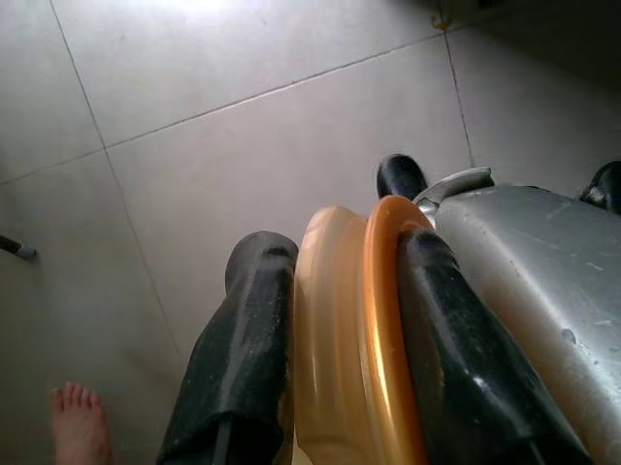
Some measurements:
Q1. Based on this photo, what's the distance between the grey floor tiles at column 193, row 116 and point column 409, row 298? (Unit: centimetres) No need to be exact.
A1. 67cm.

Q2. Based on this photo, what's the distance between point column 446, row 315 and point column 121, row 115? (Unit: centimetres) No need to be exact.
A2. 74cm.

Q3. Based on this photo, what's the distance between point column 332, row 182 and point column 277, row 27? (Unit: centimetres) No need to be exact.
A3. 26cm.

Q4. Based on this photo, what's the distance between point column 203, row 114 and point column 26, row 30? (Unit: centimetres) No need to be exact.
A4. 35cm.

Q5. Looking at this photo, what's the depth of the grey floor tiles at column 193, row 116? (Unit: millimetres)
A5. 666mm.

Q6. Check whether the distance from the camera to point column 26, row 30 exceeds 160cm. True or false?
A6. False.

